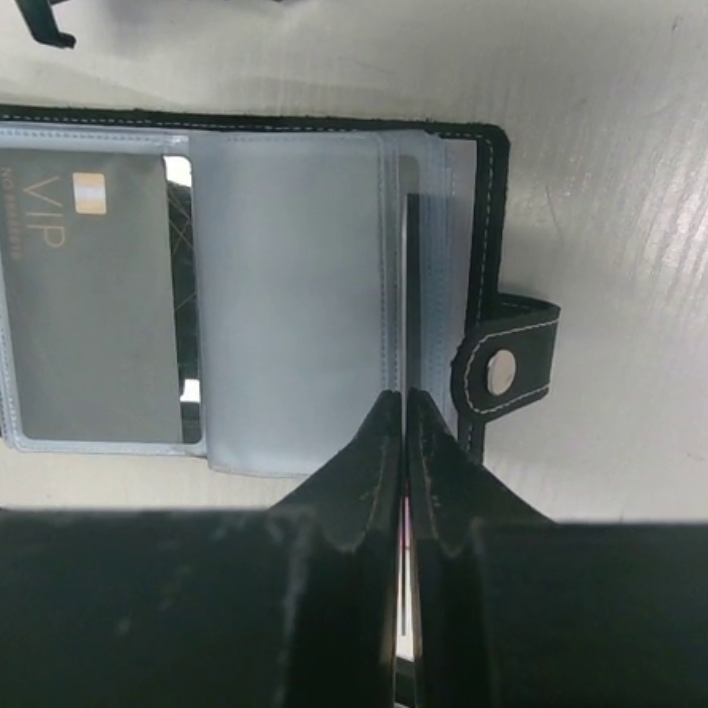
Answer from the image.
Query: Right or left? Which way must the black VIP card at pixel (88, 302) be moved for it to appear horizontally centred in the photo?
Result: Right
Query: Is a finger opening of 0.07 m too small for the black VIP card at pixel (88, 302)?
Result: No
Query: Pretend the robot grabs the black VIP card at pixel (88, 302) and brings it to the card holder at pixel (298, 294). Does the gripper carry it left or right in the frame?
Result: Right
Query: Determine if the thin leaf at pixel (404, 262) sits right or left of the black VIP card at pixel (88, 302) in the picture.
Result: Right
